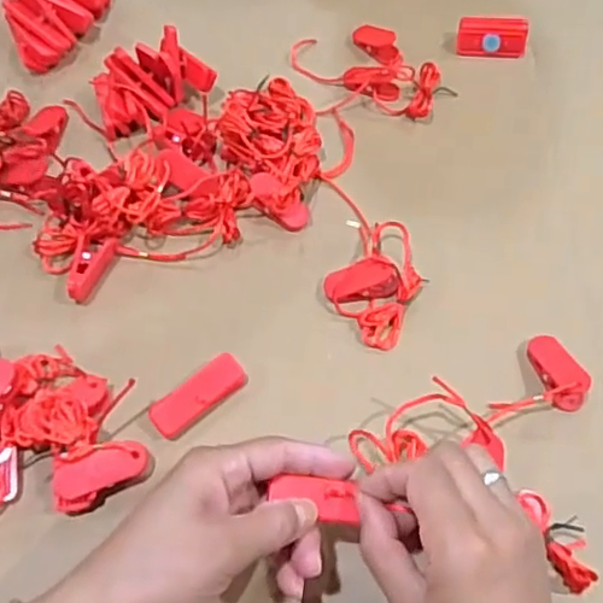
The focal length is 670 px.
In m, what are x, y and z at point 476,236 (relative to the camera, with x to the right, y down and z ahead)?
(0.140, -0.052, 0.525)

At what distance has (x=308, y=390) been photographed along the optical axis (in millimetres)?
531

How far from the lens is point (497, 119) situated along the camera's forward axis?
534mm

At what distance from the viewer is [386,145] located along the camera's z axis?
1.762ft

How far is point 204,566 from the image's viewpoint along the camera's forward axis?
0.982 feet

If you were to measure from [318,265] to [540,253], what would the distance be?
0.173 m

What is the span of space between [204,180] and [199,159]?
3.4 cm

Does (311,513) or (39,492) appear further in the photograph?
(39,492)

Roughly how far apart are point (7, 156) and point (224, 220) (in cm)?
17.8

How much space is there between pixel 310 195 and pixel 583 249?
0.688 feet

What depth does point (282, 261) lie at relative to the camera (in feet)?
1.596

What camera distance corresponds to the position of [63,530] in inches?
15.95

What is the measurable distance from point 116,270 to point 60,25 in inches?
9.88

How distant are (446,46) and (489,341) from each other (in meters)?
0.260

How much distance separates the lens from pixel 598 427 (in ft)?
1.324

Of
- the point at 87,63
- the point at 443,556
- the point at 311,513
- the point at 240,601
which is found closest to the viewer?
the point at 443,556

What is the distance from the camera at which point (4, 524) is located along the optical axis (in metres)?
0.404

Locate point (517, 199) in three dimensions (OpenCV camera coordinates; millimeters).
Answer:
(172, -82, 517)

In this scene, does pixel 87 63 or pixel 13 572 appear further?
pixel 87 63

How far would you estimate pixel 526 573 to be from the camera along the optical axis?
294mm

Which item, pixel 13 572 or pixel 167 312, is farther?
pixel 167 312

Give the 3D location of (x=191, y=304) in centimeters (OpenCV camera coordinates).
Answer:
(-7.7, 0.1, 48.6)

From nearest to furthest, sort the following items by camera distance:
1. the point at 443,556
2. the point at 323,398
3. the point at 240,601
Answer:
the point at 443,556, the point at 240,601, the point at 323,398
